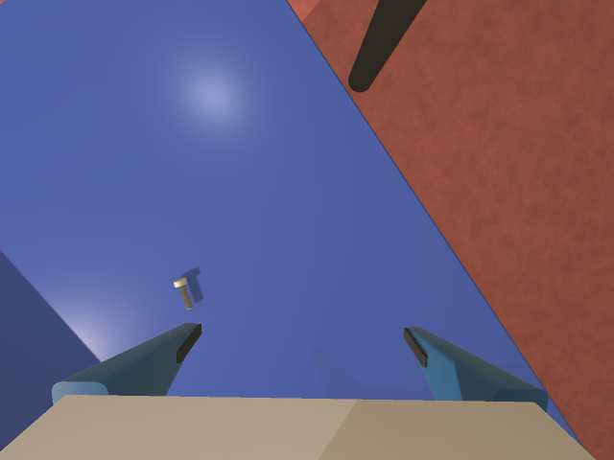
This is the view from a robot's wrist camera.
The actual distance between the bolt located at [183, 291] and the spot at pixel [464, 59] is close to 51.6 in.
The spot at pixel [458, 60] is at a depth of 44.7 in.
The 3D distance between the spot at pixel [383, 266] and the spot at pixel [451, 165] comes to 42.5 in.
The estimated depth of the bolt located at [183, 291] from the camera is 11.0 in.
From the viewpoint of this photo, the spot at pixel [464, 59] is 44.7 in away.
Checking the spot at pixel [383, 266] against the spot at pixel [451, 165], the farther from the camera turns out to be the spot at pixel [451, 165].
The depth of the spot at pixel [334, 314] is 11.4 in.
